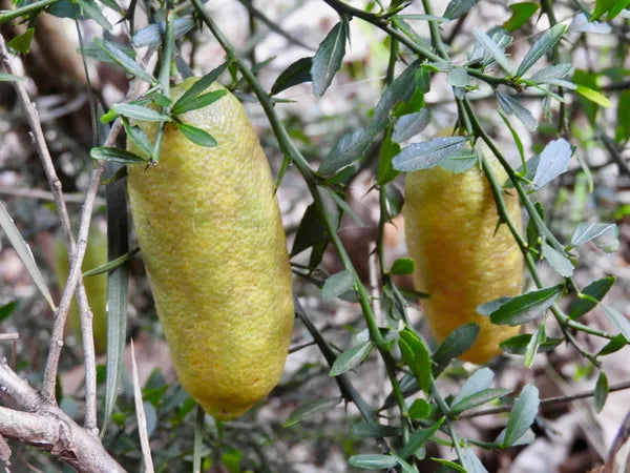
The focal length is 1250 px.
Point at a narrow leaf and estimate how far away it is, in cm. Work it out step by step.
Pixel: (116, 291)
Edges: (103, 434), (118, 165)
Span in the image = sqrt((118 - 103)^2 + (434 - 165)^2) = 269 px
Actual span ≈ 5.8 cm
Distance from the camera = focal length * actual span / span in the image = 1250 * 5.8 / 269 = 27.0 cm
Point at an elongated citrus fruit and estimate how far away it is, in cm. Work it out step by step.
Pixel: (216, 258)
Edges: (191, 78), (235, 415)
Span in the image = sqrt((235 - 191)^2 + (415 - 78)^2) = 340 px
Actual span ≈ 7.0 cm
Distance from the camera = focal length * actual span / span in the image = 1250 * 7.0 / 340 = 25.7 cm
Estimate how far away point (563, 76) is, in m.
0.247
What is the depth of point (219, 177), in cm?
25.1
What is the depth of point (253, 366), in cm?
26.5
